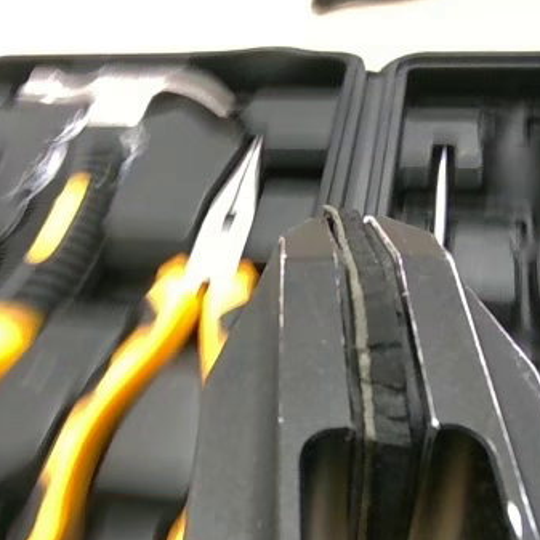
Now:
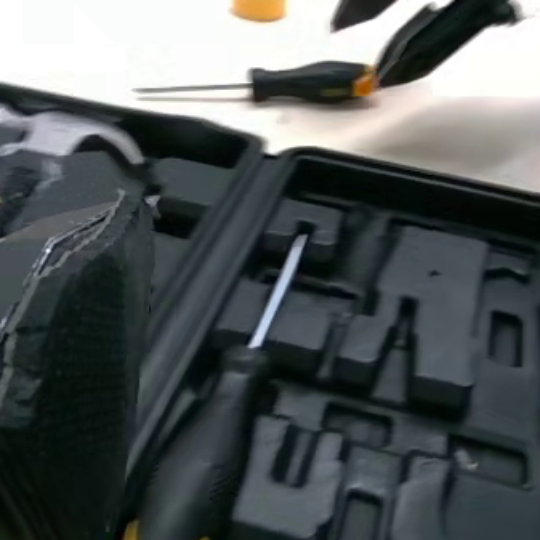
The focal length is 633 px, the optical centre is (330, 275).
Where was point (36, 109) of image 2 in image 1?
[89, 74]
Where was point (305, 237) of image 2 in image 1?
[444, 164]
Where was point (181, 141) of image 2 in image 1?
[263, 78]
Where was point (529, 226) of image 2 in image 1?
out of view
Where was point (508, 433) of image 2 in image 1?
out of view
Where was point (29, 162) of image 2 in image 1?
[103, 140]
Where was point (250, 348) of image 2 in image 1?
hidden
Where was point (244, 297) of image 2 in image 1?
hidden
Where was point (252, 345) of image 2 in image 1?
hidden
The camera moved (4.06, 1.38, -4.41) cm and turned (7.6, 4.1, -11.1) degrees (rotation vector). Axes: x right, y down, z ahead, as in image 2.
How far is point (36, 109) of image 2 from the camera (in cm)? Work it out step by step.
In image 1: (89, 74)
Lens distortion: small
Corrected for the turn = (89, 74) rotated by (-7.6, -4.1, 11.1) degrees = (81, 113)
Parallax in x = 81 − 36 = 45 px
Pixels from centre = 81 − 330 = -249 px
Depth = (focal length × move right − pixels from centre × move ahead) ÷ parallax = (633 × 4.06 − (-249) × (-4.41)) ÷ 45 = (2569.98 − 1098.09) ÷ 45 = 1471.89 ÷ 45 = 32.7 cm
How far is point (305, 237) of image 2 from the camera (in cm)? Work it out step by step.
In image 1: (444, 164)
Lens distortion: small
Corrected for the turn = (444, 164) rotated by (-7.6, -4.1, 11.1) degrees = (408, 268)
Parallax in x = 408 − 305 = 103 px
Pixels from centre = 408 − 330 = 78 px
Depth = (focal length × move right − pixels from centre × move ahead) ÷ parallax = (633 × 4.06 − 78 × (-4.41)) ÷ 103 = (2569.98 − (-343.98)) ÷ 103 = 2913.96 ÷ 103 = 28.3 cm
